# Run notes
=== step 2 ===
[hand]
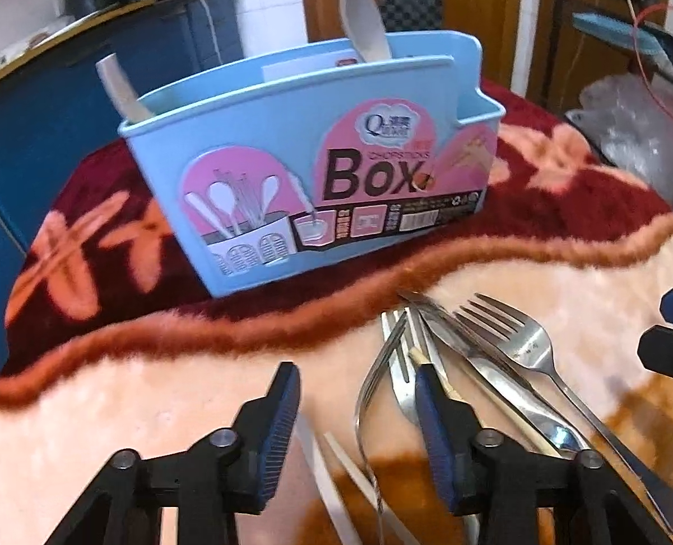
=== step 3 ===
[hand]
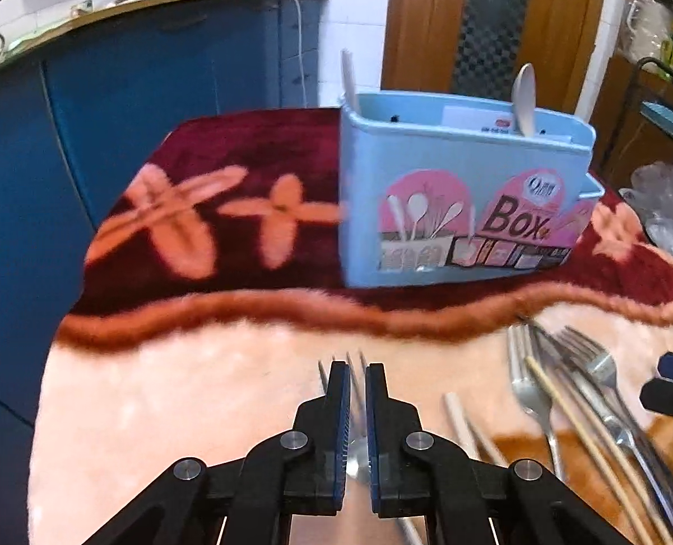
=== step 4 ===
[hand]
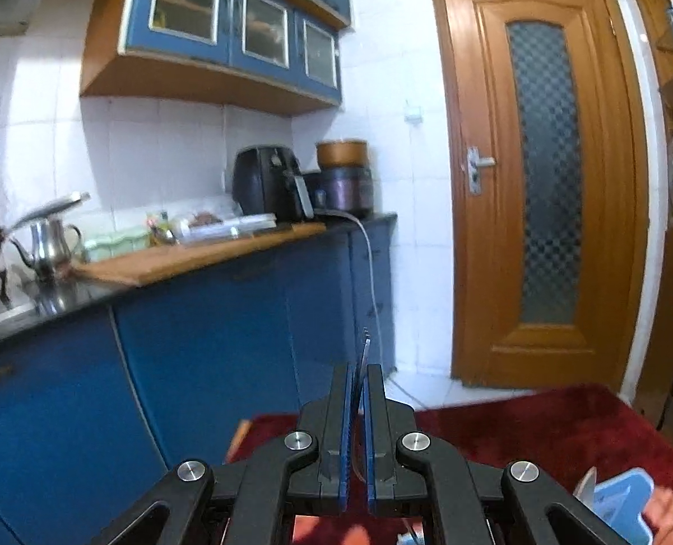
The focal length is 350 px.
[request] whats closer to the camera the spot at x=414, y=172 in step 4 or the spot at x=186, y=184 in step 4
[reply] The spot at x=186, y=184 in step 4
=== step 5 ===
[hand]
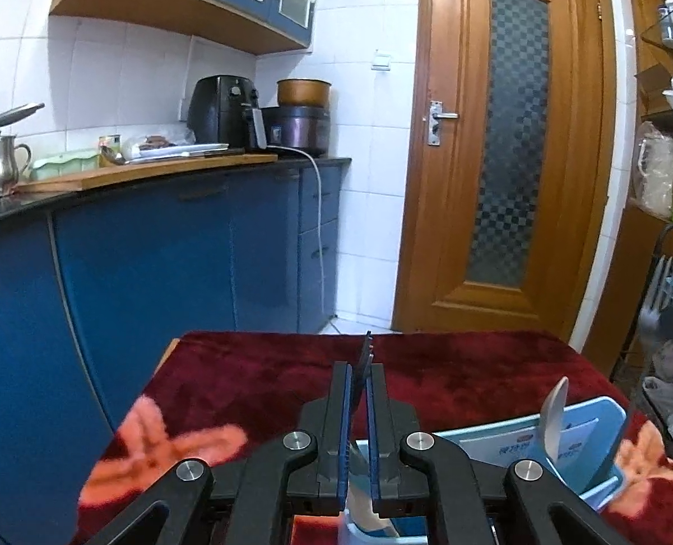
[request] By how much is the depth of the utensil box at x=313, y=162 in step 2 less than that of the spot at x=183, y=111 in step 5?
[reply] 101 cm
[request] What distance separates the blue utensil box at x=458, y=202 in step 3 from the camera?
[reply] Roughly 17 cm
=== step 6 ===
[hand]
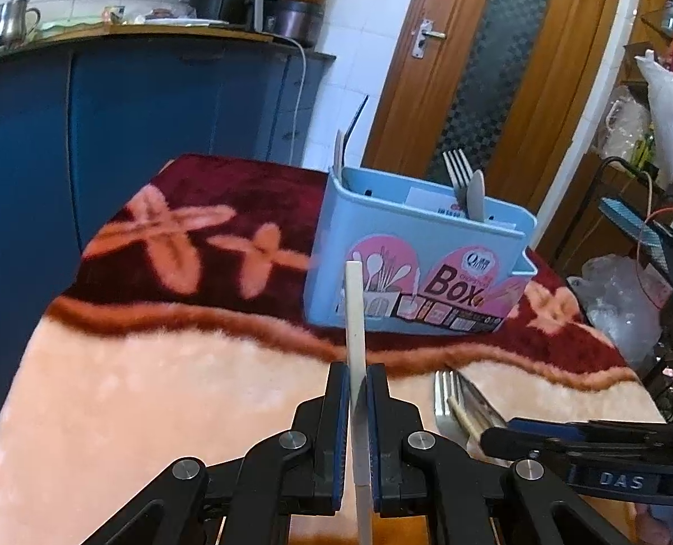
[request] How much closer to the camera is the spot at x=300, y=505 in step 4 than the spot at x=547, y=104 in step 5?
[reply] 99 cm
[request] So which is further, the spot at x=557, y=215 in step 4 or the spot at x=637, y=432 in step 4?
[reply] The spot at x=557, y=215 in step 4
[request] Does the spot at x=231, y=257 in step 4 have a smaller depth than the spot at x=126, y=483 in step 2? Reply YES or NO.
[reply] NO
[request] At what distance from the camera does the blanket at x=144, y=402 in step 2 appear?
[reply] Roughly 14 cm
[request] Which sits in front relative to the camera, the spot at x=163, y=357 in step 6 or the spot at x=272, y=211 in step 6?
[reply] The spot at x=163, y=357 in step 6
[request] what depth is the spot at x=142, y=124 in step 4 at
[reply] Roughly 96 cm
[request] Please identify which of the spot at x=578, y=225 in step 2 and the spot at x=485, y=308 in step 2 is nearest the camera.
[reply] The spot at x=485, y=308 in step 2
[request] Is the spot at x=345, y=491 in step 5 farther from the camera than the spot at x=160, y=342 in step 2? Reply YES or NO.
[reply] NO
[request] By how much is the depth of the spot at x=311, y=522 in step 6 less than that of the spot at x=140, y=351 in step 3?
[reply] 4 cm
